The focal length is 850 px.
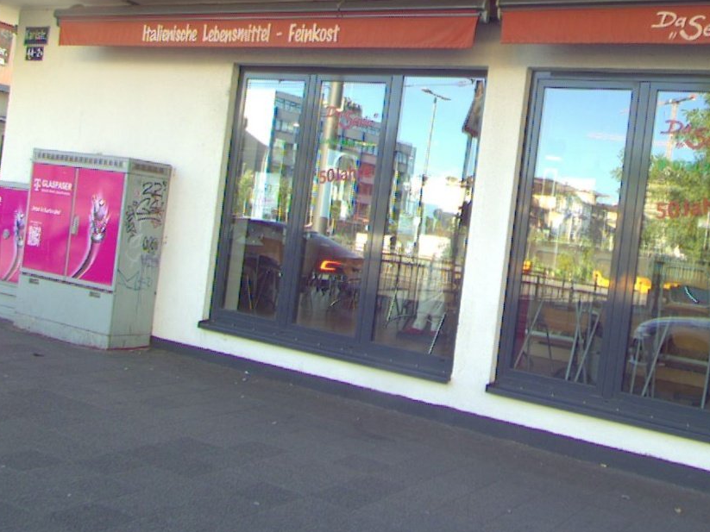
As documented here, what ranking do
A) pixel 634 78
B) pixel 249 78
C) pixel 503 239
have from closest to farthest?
pixel 634 78
pixel 503 239
pixel 249 78

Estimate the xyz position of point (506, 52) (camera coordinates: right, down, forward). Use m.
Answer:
(1.16, -1.57, 6.38)

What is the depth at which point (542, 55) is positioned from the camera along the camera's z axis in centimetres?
620

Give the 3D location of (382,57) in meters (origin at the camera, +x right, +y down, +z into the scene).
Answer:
(0.24, -1.67, 7.07)

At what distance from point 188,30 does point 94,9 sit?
1551 millimetres

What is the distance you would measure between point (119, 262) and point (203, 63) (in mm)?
1968

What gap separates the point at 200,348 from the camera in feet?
26.6

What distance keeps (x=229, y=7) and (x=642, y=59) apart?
148 inches

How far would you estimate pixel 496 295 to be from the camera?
640cm

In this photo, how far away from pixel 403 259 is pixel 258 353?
3.25 meters

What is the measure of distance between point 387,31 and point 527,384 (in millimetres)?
2814

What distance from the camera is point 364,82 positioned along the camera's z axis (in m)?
7.22

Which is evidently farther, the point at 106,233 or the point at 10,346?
the point at 10,346

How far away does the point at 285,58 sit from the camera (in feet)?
25.1

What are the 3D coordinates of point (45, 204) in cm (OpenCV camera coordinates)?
(-299, -58, 867)

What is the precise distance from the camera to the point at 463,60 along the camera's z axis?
660cm

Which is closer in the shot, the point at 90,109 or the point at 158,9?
the point at 158,9

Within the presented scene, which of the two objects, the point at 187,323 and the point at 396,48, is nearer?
the point at 396,48

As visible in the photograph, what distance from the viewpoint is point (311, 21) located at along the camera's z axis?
23.1 ft

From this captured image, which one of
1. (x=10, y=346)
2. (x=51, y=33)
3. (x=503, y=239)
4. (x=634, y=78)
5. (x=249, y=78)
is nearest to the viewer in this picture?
(x=634, y=78)

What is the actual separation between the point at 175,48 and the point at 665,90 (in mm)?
4480

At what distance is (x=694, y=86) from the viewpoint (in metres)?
5.62

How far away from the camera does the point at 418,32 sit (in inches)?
253
